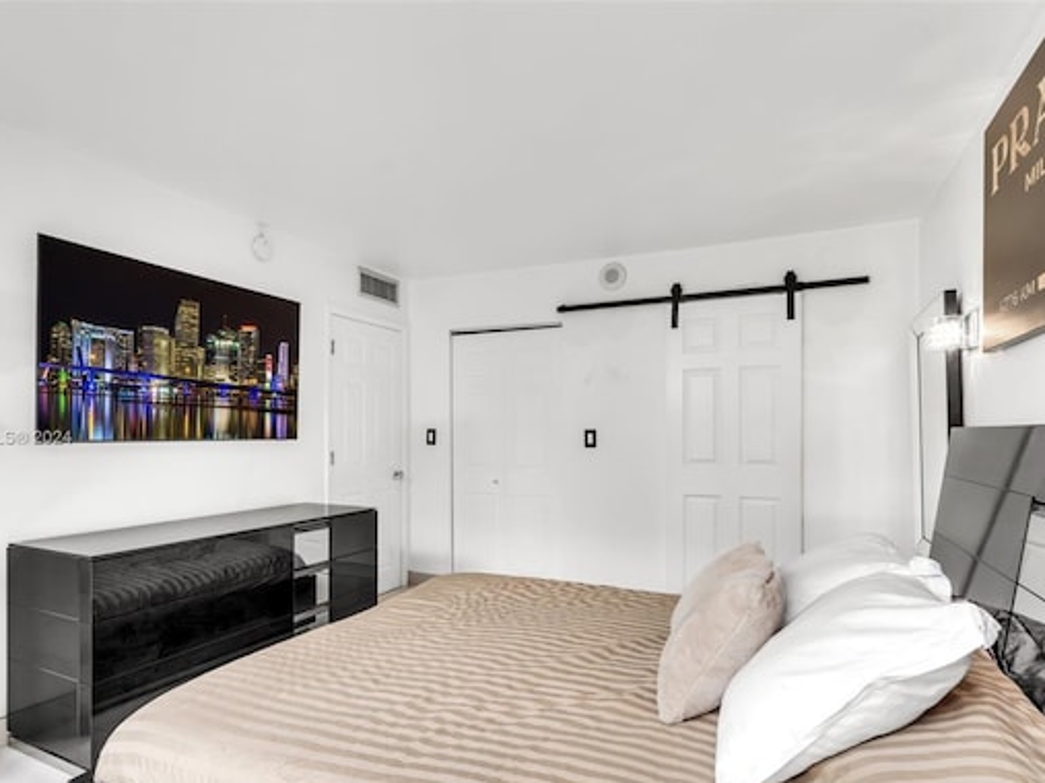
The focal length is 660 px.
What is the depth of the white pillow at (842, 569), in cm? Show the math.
Edges: (783, 619), (909, 556)
Actual size: about 36.6 cm
Apparent size = sqrt((909 - 783)^2 + (619 - 556)^2) = 141 px
Distance = focal length * actual size / apparent size = 660 * 36.6 / 141 = 171.3 cm
